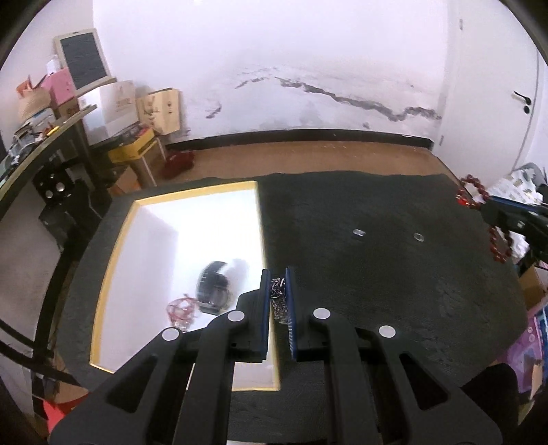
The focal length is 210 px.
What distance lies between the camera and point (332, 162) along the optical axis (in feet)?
4.57

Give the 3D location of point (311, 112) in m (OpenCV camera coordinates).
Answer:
(0.288, -0.842, 1.450)

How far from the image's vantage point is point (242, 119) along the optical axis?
1476 mm

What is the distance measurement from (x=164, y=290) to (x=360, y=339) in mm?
355

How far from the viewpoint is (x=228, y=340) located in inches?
2.55

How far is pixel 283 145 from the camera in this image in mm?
1578

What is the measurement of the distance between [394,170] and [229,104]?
1317 millimetres

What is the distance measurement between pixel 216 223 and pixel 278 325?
8.94 inches

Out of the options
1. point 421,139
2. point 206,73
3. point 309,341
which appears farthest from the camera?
point 421,139

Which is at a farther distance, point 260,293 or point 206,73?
point 206,73

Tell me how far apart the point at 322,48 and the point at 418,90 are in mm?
902

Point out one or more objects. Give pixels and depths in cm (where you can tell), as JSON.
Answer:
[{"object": "yellow box", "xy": [113, 259], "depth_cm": 25.2}, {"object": "black watch", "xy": [212, 289], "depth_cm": 27.4}, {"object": "silver chain", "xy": [278, 297]}]

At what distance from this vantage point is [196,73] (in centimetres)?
115.5

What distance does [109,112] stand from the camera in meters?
0.82

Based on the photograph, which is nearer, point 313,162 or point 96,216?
point 96,216

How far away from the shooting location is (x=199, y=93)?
4.203 ft

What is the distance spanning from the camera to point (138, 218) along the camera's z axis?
340 mm

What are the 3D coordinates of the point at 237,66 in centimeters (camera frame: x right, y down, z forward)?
(-25.9, -108.5, 116.2)
